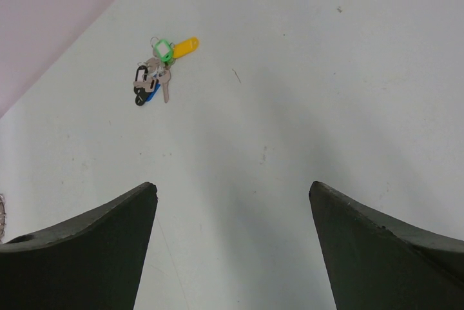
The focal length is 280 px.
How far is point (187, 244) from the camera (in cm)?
34.5
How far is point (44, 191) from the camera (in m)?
0.515
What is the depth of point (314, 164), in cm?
29.0
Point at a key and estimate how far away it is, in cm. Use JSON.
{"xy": [164, 77], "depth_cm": 41.5}
